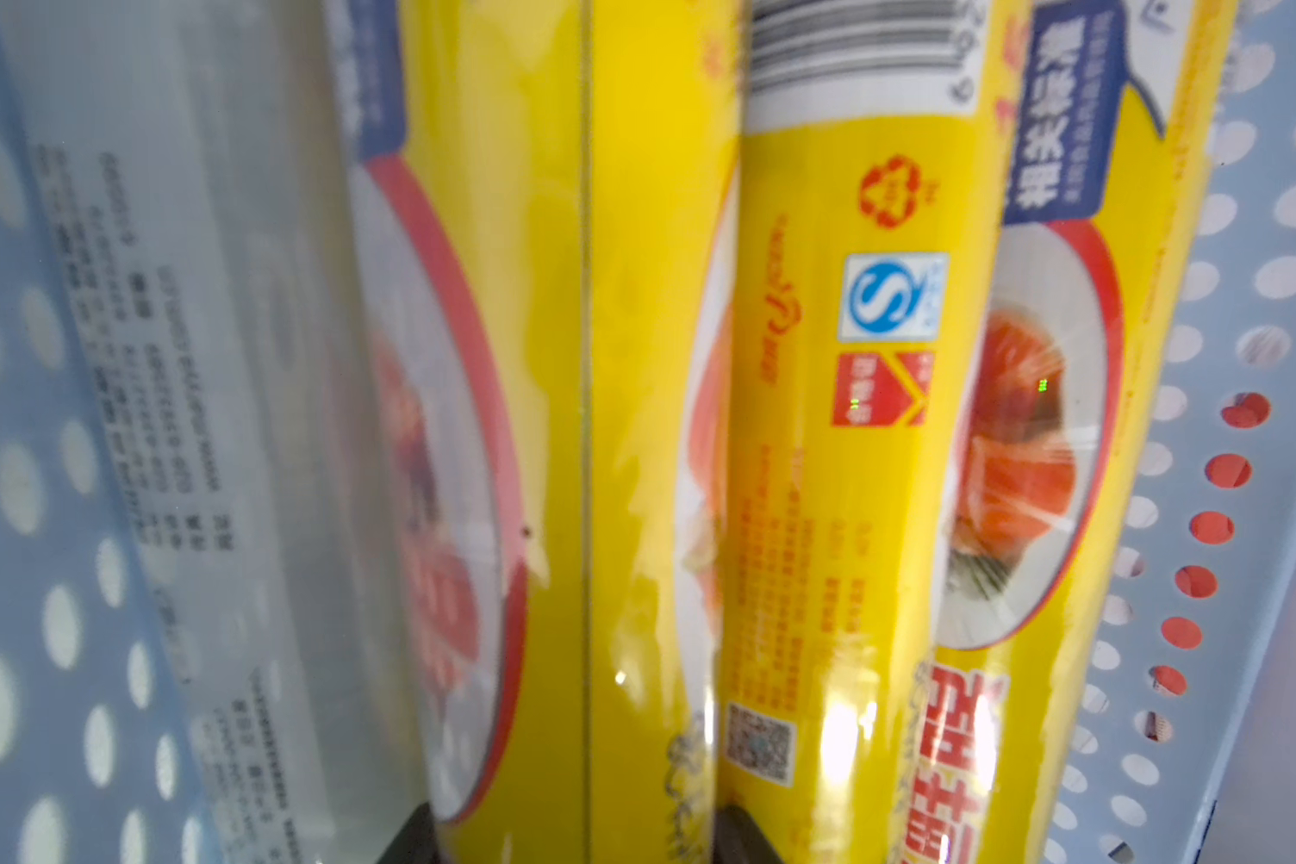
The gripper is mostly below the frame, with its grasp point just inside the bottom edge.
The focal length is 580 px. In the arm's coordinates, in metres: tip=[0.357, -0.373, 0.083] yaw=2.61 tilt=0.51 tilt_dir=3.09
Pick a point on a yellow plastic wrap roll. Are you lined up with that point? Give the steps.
Yellow plastic wrap roll: at (885, 91)
Going straight down, the gripper lands at: (589, 836)
Error right in the picture ≈ 0.027 m
Error up in the picture ≈ 0.097 m
Picture right, in the arm's axes = (cos(yaw), sin(yaw)) = (cos(2.61), sin(2.61)) = (-0.862, 0.507)
Picture up, in the arm's axes = (-sin(yaw), cos(yaw)) = (-0.507, -0.862)
Move = error right · picture right + error up · picture up = 0.027 · (-0.862, 0.507) + 0.097 · (-0.507, -0.862) = (-0.072, -0.070) m
New position = tip + move = (0.357, -0.373) + (-0.072, -0.070) = (0.285, -0.443) m
Distance to move = √((-0.072)² + (-0.070)²) = 0.100 m
Lined up (within 0.02 m)? 0.100 ≥ 0.02, so no
